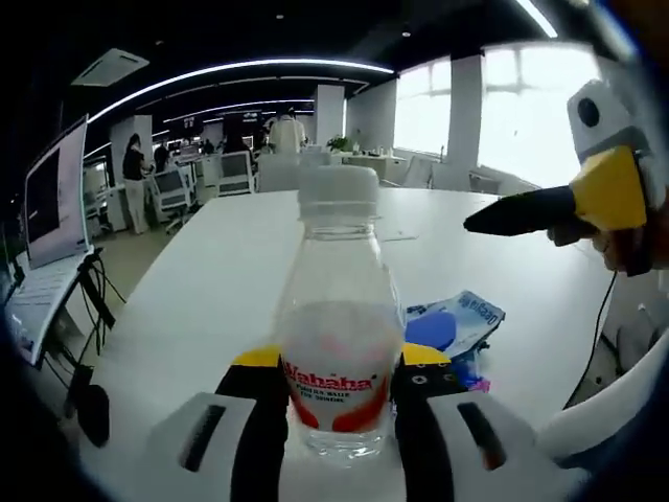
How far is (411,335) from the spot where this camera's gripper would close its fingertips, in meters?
0.181

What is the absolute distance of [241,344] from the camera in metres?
0.274

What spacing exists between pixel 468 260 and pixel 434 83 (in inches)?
152.06

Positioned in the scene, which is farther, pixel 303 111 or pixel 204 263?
pixel 303 111

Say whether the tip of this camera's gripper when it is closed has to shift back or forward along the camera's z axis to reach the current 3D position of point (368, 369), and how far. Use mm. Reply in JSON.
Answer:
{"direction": "back", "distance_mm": 53}

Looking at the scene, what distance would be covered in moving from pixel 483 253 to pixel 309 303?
0.628 meters

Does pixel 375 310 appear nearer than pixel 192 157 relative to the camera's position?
Yes

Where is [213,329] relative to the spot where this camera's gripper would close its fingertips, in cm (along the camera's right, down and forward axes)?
(-19.8, 7.6, 16.4)

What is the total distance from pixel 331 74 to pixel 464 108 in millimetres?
3493

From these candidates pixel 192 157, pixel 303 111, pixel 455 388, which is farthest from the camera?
pixel 303 111

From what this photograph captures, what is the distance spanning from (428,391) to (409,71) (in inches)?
196.42

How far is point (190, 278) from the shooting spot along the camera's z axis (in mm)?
396

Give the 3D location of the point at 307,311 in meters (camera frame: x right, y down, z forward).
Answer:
(-0.011, 0.021, 0.072)

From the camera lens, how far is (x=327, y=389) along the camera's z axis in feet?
0.233

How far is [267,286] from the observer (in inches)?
15.64

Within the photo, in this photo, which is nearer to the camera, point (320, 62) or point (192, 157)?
point (192, 157)

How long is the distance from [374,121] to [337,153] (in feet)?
9.359

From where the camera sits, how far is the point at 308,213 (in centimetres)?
7.4

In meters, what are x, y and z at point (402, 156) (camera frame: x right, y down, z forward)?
(1.204, -1.810, 3.922)

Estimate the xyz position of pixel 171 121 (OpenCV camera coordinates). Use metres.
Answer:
(-2.670, -2.008, 2.256)

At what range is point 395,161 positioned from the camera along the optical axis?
3.194m

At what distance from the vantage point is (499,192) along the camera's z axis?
209.1cm

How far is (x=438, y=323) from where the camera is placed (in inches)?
10.60

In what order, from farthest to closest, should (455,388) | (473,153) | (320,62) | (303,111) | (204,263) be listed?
(303,111) > (320,62) > (473,153) > (204,263) > (455,388)

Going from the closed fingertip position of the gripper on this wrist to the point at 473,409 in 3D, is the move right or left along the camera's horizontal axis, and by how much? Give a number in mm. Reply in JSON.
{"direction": "right", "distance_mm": 43}

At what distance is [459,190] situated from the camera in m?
1.514

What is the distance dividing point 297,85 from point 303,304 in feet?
20.635
